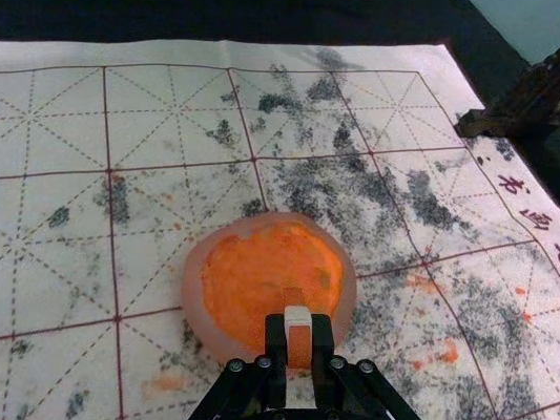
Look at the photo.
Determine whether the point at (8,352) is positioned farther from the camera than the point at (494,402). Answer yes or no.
no
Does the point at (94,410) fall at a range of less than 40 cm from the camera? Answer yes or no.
yes
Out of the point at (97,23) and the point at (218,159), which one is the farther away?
point at (97,23)
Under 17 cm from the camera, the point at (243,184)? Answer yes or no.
no
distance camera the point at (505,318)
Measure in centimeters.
27.0
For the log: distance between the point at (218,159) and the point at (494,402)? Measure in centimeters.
23.0
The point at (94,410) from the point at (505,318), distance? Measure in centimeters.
24.7
